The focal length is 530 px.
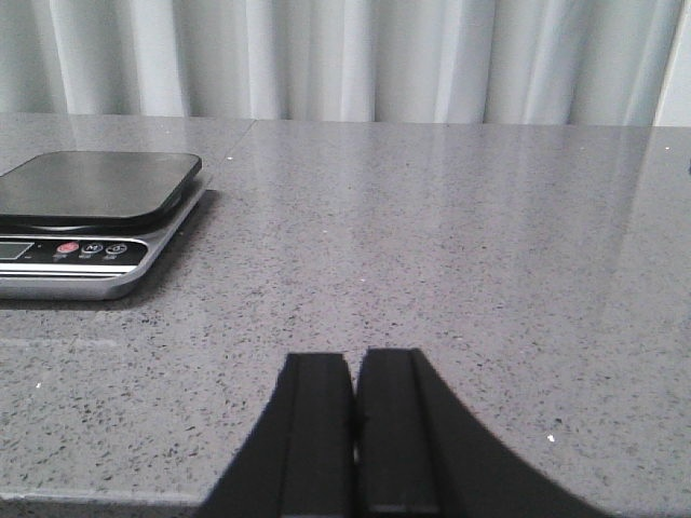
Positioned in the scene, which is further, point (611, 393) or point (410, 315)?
point (410, 315)

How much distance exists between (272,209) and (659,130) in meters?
0.571

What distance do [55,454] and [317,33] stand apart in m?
0.642

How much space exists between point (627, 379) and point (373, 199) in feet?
0.865

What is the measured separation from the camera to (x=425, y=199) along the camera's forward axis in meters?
0.474

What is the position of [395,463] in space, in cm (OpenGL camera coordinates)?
(0.7, -3.0, -7.4)

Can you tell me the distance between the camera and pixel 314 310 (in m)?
0.307

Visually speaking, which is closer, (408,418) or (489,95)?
(408,418)

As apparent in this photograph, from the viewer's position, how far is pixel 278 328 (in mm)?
289

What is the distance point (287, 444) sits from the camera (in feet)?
0.247

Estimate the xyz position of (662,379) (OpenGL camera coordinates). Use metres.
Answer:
(0.153, -0.064, -0.257)

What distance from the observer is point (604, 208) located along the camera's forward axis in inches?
18.04

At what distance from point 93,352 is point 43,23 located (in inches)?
25.84

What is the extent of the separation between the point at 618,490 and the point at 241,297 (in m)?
0.210

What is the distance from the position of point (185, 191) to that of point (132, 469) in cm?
24.8

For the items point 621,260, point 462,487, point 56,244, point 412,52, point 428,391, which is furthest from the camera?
point 412,52

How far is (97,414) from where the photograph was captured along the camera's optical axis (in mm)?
230

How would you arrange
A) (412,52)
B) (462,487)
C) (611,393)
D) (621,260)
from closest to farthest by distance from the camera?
(462,487)
(611,393)
(621,260)
(412,52)

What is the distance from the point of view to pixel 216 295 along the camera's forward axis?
319mm

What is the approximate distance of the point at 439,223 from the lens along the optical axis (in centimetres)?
42.4

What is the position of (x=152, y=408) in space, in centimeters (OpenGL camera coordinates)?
(-8.3, -7.1, -23.4)

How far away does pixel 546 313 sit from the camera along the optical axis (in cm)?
30.7

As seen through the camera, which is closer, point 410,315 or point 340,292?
point 410,315
